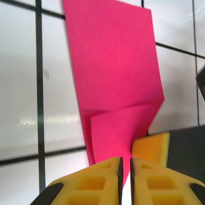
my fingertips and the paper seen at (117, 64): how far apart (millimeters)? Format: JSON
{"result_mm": 92}
